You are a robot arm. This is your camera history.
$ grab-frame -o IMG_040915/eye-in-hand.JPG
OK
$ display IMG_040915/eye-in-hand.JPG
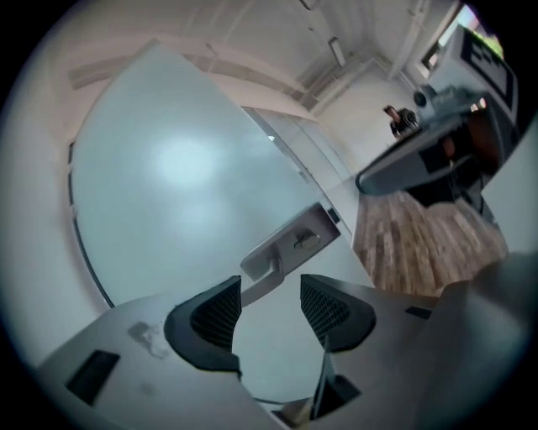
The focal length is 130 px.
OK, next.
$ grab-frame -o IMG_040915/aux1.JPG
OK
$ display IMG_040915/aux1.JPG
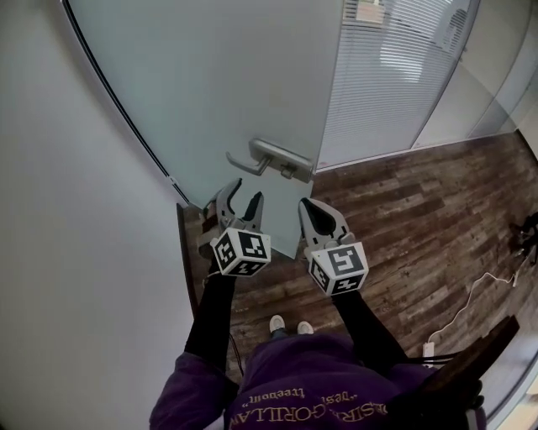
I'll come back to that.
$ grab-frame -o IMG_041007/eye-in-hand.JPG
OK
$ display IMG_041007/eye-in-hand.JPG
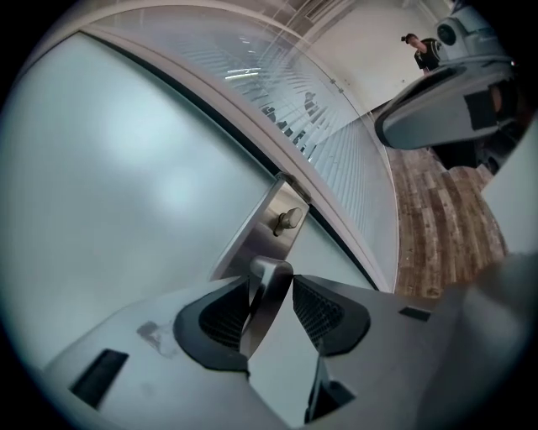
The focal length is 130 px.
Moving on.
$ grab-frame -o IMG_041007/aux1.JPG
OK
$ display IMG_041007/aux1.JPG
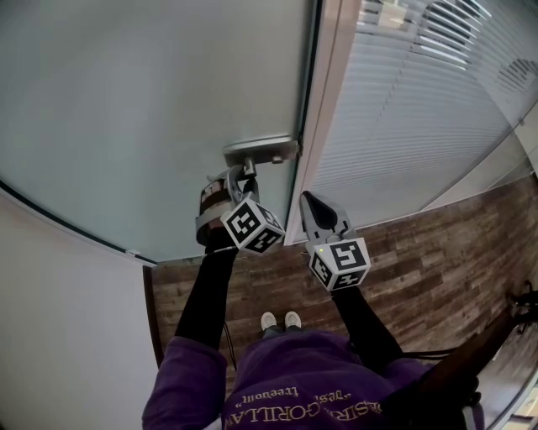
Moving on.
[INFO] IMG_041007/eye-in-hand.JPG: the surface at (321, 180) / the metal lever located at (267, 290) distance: 21 cm
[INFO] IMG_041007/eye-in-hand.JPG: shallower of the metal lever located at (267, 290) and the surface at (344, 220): the metal lever located at (267, 290)
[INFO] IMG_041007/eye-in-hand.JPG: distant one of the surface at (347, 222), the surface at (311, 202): the surface at (347, 222)
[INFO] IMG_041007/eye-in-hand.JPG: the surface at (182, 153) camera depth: 13 cm
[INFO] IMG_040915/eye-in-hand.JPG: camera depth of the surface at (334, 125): 340 cm
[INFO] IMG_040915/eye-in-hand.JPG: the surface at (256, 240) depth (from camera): 21 cm
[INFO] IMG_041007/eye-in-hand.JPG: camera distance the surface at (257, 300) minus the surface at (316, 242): -14 cm
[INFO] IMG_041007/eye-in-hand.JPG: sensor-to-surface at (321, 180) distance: 23 cm
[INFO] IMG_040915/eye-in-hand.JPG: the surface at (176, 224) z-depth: 22 cm
